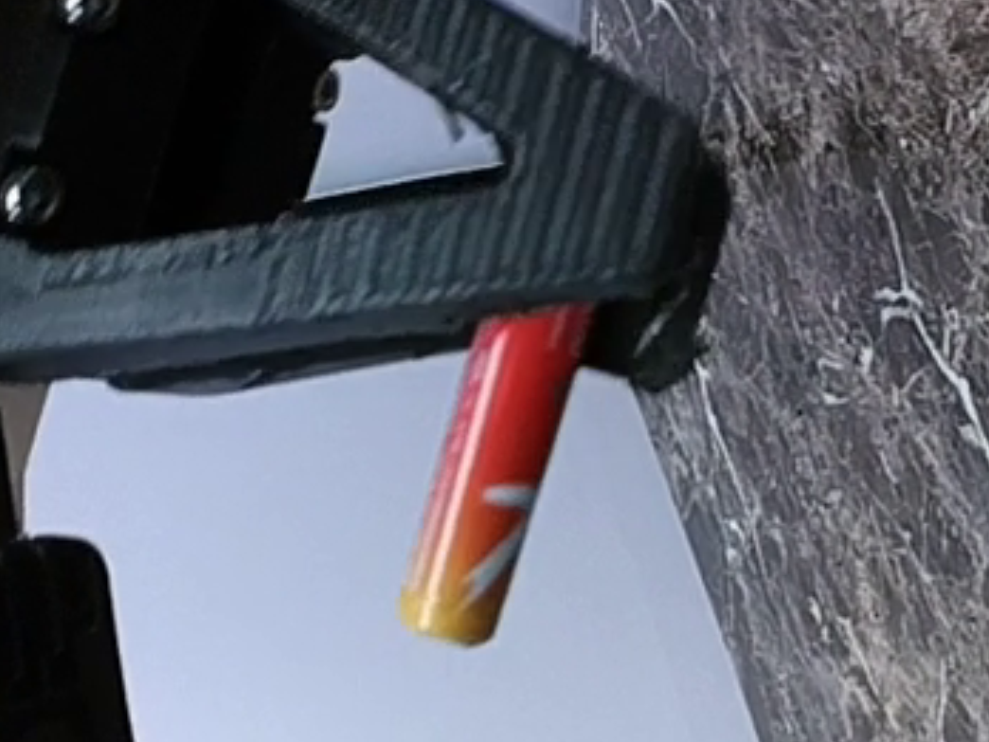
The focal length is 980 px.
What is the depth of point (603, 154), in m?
0.079
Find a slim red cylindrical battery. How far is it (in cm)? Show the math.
Pixel: (527, 356)
Endpoints: (438, 639), (539, 313)
Size in pixels = √((539 - 438)² + (639 - 313)²) = 341 px
True size ≈ 3.1 cm
Depth = focal length · true size / size in pixels = 980 · 3.1 / 341 = 8.9 cm
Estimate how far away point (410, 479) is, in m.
0.769
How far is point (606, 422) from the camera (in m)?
0.791
